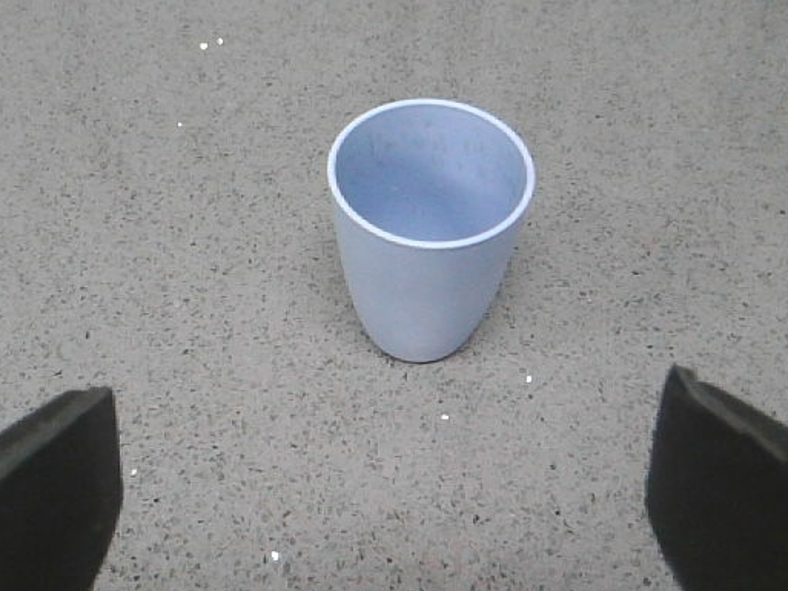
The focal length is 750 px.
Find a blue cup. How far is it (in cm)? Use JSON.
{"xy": [432, 178], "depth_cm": 33.5}
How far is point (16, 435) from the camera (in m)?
0.081
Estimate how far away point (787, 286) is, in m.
0.382
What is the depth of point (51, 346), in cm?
35.5
